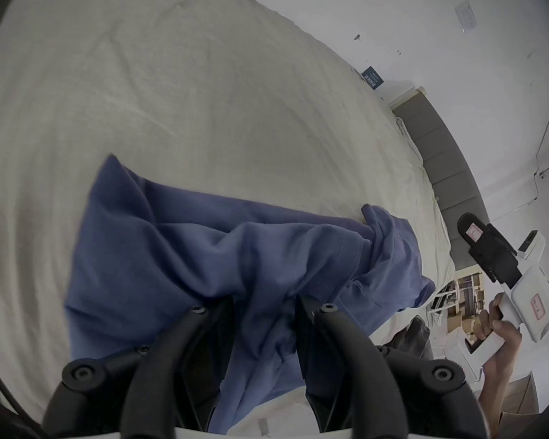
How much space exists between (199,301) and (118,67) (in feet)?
0.63

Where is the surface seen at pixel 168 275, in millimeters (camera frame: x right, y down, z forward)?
(-53, 29, 91)

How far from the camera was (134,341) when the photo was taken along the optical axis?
0.07 m

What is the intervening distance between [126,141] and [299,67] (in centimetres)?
37.1

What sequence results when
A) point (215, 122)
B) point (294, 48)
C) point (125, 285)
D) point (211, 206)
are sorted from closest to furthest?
point (125, 285), point (211, 206), point (215, 122), point (294, 48)

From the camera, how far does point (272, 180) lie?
0.18m

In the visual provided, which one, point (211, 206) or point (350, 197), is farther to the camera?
point (350, 197)

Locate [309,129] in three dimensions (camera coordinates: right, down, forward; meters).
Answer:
(0.048, -0.121, 0.255)

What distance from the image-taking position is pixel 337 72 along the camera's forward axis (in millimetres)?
547

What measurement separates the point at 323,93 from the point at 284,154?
245mm

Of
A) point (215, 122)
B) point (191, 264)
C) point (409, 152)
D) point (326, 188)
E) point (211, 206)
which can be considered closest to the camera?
point (191, 264)

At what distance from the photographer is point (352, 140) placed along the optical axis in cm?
35.0

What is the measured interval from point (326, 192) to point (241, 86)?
0.16 meters

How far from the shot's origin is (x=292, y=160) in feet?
0.68

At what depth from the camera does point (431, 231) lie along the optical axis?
0.70 meters

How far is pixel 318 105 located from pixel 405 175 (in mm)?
480

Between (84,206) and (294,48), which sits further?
(294,48)

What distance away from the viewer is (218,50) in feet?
0.62

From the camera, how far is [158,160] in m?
0.12

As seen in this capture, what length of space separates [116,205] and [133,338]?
69mm

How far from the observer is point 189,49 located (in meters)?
0.16

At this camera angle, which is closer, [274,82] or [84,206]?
[84,206]

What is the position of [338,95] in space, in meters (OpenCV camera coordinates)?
(0.157, -0.292, 0.412)
